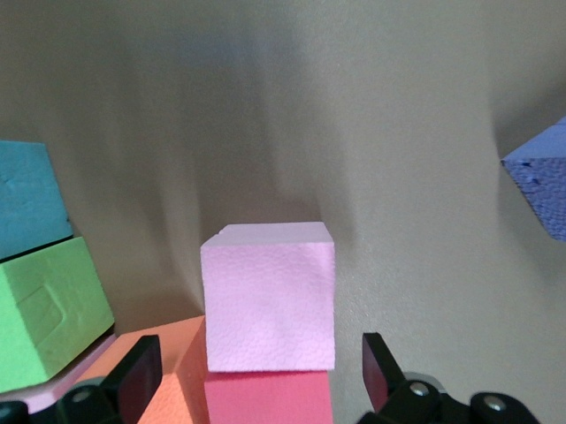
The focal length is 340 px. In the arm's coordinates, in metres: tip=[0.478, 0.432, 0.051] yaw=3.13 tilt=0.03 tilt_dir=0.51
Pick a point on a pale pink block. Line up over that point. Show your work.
Pale pink block: at (40, 397)
Spot straight below the gripper: (262, 337)
Offset right in the image: about -0.105 m
Offset up in the image: about -0.025 m
Image right, in the arm's axes = (cos(yaw), sin(yaw)) = (cos(3.13), sin(3.13)) = (-1.000, 0.012)
Image up, in the arm's axes = (-sin(yaw), cos(yaw)) = (-0.012, -1.000)
Move = offset right * image right + offset up * image up = -0.105 * (-1.000, 0.012) + (-0.025) * (-0.012, -1.000) = (0.105, 0.024) m
Goal = tip + move = (0.478, 0.432) + (0.105, 0.024) = (0.583, 0.456) m
Length of the move = sqrt(0.105^2 + 0.024^2) = 0.108 m
Lined up before moving (within 0.02 m)? 0.108 >= 0.02, so no
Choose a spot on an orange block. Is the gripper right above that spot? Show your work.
Orange block: at (179, 401)
Spot straight below the gripper: (262, 337)
Offset right in the image: about -0.040 m
Offset up in the image: about -0.029 m
Image right, in the arm's axes = (cos(yaw), sin(yaw)) = (cos(3.13), sin(3.13)) = (-1.000, 0.012)
Image up, in the arm's axes = (-sin(yaw), cos(yaw)) = (-0.012, -1.000)
Move = offset right * image right + offset up * image up = -0.040 * (-1.000, 0.012) + (-0.029) * (-0.012, -1.000) = (0.040, 0.029) m
Goal = tip + move = (0.478, 0.432) + (0.040, 0.029) = (0.518, 0.461) m
Length of the move = sqrt(0.040^2 + 0.029^2) = 0.049 m
Lined up (within 0.02 m)? 0.049 >= 0.02, so no
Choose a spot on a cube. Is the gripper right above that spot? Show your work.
Cube: at (34, 221)
Spot straight below the gripper: (262, 337)
Offset right in the image: about -0.126 m
Offset up in the image: about 0.054 m
Image right, in the arm's axes = (cos(yaw), sin(yaw)) = (cos(3.13), sin(3.13)) = (-1.000, 0.012)
Image up, in the arm's axes = (-sin(yaw), cos(yaw)) = (-0.012, -1.000)
Move = offset right * image right + offset up * image up = -0.126 * (-1.000, 0.012) + 0.054 * (-0.012, -1.000) = (0.125, -0.056) m
Goal = tip + move = (0.478, 0.432) + (0.125, -0.056) = (0.603, 0.376) m
Length of the move = sqrt(0.125^2 + (-0.056)^2) = 0.137 m
Lined up (within 0.02 m)? 0.137 >= 0.02, so no
